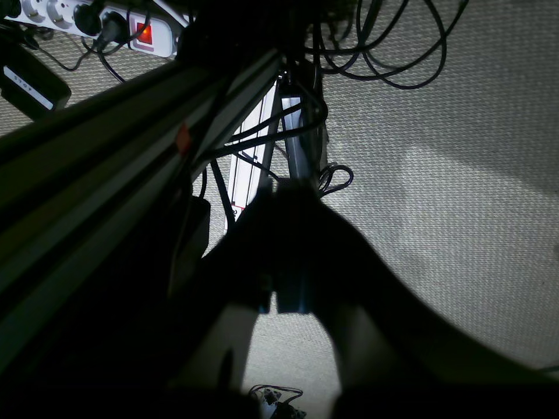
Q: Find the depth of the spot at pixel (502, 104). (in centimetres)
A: 42.8
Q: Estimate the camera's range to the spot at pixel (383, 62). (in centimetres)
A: 43.0
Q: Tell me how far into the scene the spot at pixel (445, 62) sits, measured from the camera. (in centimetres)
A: 41.4
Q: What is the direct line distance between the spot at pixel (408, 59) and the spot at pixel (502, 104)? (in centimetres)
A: 14.7
